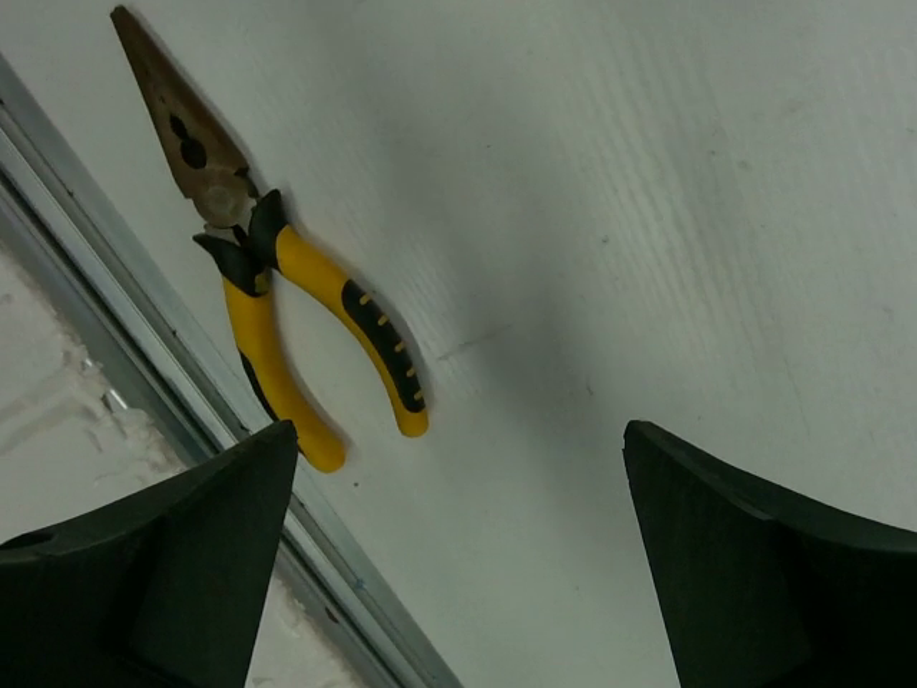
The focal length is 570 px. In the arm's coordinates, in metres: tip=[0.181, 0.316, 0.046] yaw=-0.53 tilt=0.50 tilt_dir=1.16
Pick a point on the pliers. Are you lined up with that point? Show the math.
Pliers: at (255, 318)
Spot straight below the gripper: (469, 358)
Gap right in the picture ≈ -0.072 m
Gap up in the picture ≈ 0.018 m
Picture right, in the arm's axes = (cos(yaw), sin(yaw)) = (cos(-0.53), sin(-0.53)) = (0.863, -0.506)
Picture up, in the arm's axes = (-sin(yaw), cos(yaw)) = (0.506, 0.863)
Move = gap right × picture right + gap up × picture up = -0.072 × (0.863, -0.506) + 0.018 × (0.506, 0.863) = (-0.053, 0.052) m
New position = tip + move = (0.181, 0.316) + (-0.053, 0.052) = (0.128, 0.368) m
Distance to move = √((-0.053)² + 0.052²) = 0.074 m
Lined up (within 0.02 m)? 0.074 ≥ 0.02, so no
